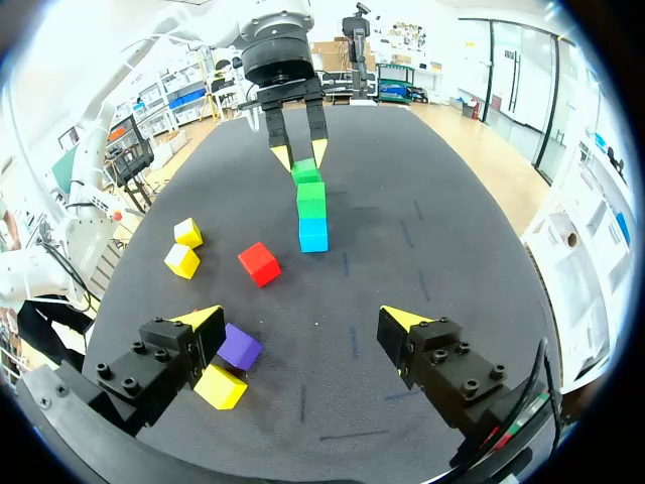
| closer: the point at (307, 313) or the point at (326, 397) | The point at (326, 397) |
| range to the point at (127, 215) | 66.5 in |
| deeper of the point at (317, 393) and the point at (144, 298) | The point at (144, 298) |
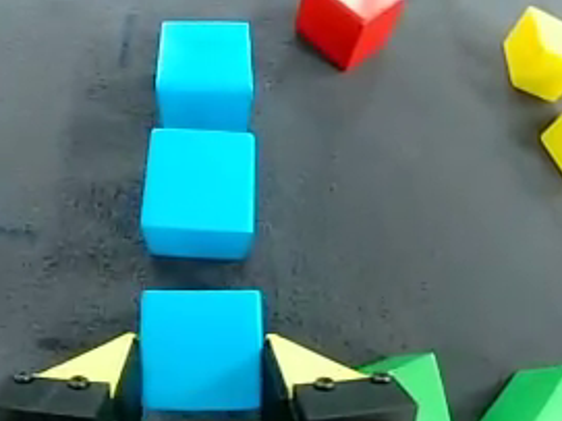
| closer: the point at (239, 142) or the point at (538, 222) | The point at (239, 142) |
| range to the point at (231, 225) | 4.5 in |
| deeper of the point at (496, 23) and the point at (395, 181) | The point at (496, 23) |
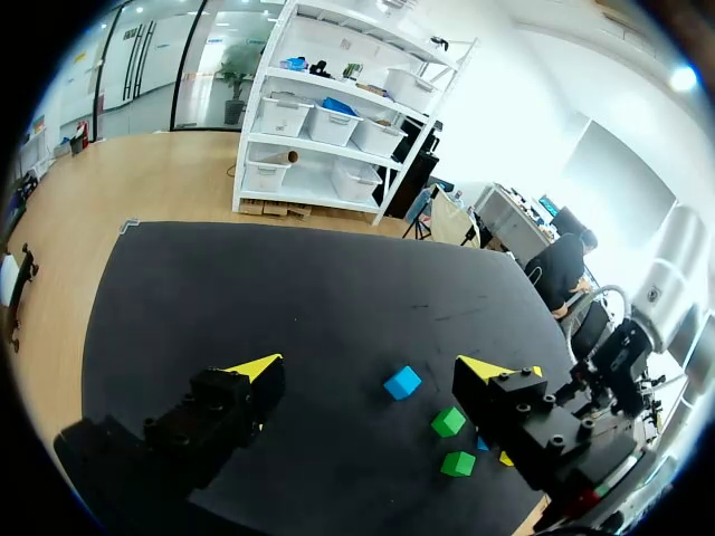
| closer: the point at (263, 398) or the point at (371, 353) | The point at (263, 398) |
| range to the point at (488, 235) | 98.9 in |
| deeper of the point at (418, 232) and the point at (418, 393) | The point at (418, 232) |
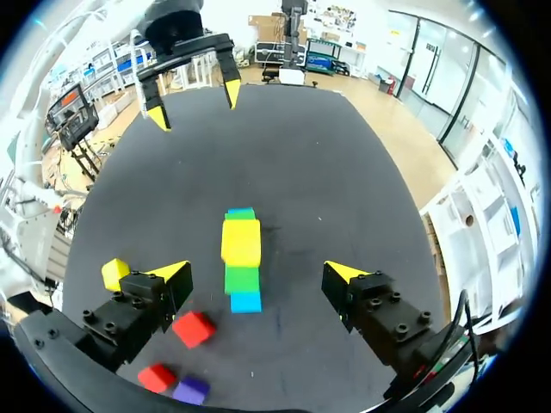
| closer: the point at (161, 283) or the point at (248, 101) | The point at (161, 283) |
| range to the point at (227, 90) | 7.7 in |
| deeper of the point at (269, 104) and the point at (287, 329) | The point at (269, 104) |
